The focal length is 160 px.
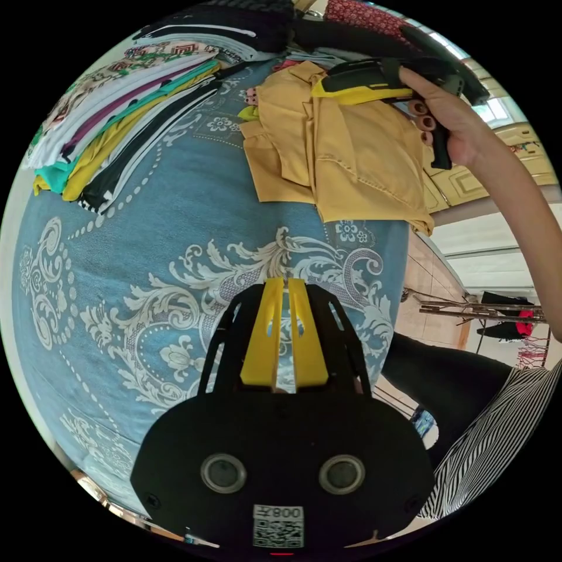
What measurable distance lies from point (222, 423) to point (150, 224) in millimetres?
242

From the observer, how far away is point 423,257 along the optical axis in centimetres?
122.9

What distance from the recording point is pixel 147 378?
0.599 ft

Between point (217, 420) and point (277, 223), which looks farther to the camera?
point (277, 223)

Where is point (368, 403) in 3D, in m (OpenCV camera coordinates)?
(0.032, 0.043, 0.047)

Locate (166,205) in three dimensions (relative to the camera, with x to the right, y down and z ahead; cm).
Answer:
(-15.6, -10.9, 17.4)

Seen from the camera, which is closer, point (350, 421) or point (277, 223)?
point (350, 421)

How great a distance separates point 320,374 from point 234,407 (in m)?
0.04

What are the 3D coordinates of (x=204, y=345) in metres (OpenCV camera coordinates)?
(-0.111, 0.085, 0.210)

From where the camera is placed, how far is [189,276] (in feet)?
0.64

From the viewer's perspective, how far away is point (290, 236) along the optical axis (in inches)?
9.03

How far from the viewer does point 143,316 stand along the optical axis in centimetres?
17.9

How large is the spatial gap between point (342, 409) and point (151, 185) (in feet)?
0.98

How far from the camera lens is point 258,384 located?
61 millimetres

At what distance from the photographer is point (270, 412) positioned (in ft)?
0.15

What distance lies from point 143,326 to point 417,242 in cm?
182.0

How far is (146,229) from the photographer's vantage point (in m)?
0.17

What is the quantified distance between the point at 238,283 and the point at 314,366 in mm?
172

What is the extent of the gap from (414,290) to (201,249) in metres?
1.68

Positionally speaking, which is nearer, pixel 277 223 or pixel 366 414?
pixel 366 414

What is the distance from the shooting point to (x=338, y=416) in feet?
0.14
